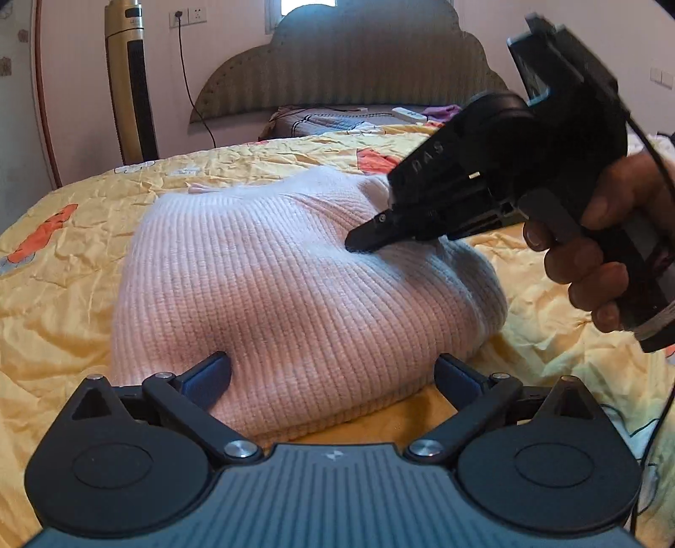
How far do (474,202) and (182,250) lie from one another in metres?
0.150

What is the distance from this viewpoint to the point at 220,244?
16.3 cm

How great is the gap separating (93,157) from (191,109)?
0.520 metres

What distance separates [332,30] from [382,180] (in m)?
1.420

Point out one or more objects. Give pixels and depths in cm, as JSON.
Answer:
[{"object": "pink knitted sweater", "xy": [287, 291], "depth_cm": 14.1}]

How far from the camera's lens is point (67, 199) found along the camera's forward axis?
1.489ft

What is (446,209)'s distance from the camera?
0.144 m

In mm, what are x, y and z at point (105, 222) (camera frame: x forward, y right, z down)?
(352, -319, -81)

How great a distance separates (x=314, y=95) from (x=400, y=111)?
1.459ft

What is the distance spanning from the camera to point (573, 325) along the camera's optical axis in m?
0.207

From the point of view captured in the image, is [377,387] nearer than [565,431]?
No

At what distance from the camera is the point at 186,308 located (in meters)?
0.129

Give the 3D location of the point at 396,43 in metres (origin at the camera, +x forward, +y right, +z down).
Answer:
(1.286, 0.329, -1.243)

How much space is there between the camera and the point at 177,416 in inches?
2.72

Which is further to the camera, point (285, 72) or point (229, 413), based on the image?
point (285, 72)

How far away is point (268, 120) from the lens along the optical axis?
1315mm

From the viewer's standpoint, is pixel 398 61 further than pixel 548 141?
Yes

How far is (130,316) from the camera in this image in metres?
0.125
